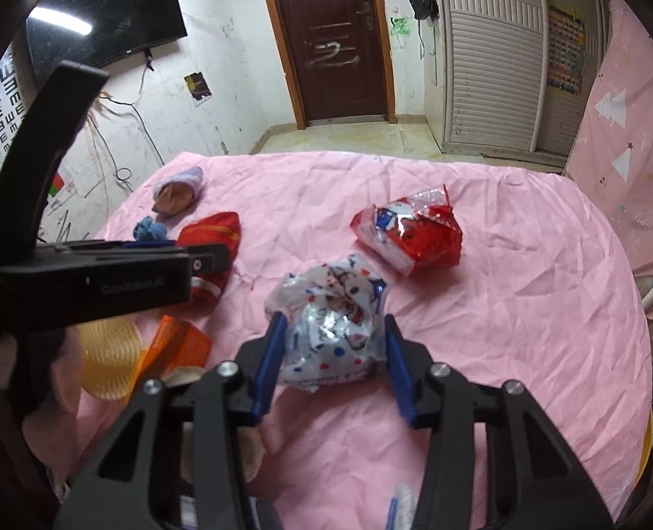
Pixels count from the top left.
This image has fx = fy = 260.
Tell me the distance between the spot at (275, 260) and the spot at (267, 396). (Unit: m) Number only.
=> 0.102
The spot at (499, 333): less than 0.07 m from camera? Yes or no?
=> No
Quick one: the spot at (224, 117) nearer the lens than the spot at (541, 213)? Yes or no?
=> No
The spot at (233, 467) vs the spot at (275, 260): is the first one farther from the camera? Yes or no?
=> No
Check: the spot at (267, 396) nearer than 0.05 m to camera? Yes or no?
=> No
